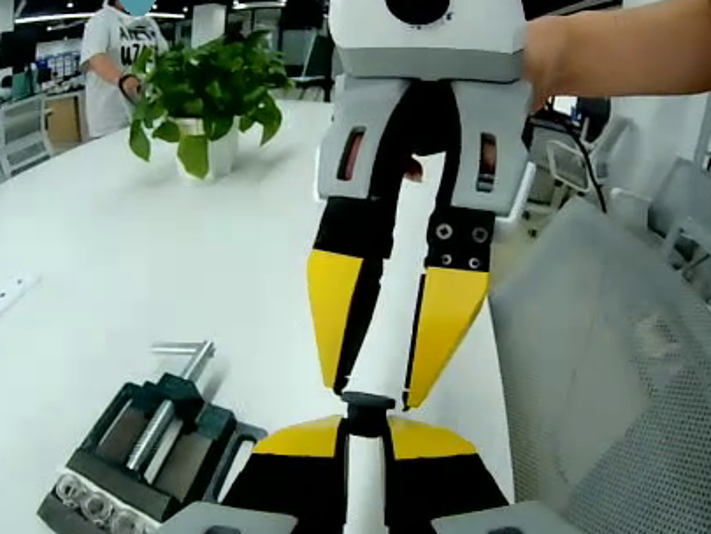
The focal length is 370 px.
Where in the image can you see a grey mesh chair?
(634, 380)

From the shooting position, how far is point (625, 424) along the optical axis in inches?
7.41

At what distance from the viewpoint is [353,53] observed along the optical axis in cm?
13.4

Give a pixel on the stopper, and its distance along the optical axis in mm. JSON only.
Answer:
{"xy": [366, 408], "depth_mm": 123}

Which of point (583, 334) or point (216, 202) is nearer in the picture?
point (583, 334)

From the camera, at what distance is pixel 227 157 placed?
2.329 ft

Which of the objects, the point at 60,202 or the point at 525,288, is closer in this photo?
the point at 525,288

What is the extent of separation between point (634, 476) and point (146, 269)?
0.53 metres

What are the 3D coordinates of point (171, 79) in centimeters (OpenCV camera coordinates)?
(-33.9, -34.1, 55.9)

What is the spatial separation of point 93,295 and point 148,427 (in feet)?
0.81

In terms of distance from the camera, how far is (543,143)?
2.42m

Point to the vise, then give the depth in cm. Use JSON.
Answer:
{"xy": [153, 455], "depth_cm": 19.4}

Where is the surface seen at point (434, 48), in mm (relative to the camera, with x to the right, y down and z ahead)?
(30, -84, 123)

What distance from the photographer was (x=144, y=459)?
0.608ft

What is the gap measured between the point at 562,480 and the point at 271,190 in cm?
63.6

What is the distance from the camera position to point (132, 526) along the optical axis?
0.13 meters

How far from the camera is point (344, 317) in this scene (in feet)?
0.43

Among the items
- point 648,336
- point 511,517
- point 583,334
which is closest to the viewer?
point 511,517

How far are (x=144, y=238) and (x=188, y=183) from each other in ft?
0.77

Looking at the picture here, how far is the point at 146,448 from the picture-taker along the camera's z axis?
0.627 feet
